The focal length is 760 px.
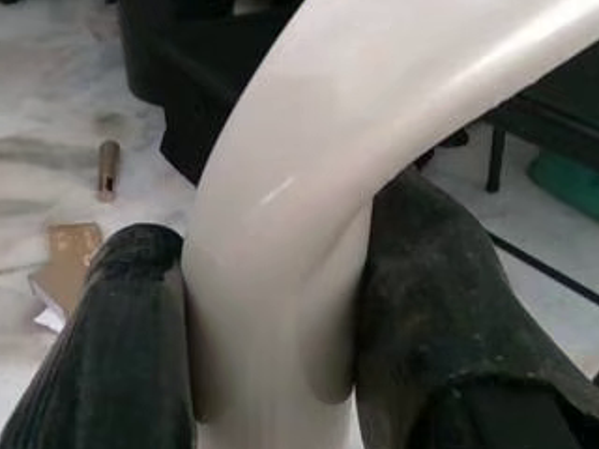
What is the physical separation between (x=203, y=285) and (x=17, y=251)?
122.7 centimetres

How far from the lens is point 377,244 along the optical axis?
0.251 ft

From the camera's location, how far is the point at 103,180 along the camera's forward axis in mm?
1364

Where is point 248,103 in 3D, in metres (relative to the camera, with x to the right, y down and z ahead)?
(-0.005, -0.012, 0.075)

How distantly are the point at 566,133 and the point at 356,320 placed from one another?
90.5 cm

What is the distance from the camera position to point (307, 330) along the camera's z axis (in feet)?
0.252

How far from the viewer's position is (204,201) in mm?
76

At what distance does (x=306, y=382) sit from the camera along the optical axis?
85mm

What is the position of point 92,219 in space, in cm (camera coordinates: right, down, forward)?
(-36.3, -0.9, 129.6)

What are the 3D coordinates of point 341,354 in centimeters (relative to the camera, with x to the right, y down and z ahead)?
(0.4, 1.4, 8.4)

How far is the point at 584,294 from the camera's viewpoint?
3.516ft

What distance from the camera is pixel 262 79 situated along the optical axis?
0.074 meters

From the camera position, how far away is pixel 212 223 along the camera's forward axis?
0.240 ft

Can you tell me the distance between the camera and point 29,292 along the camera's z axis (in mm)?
1138
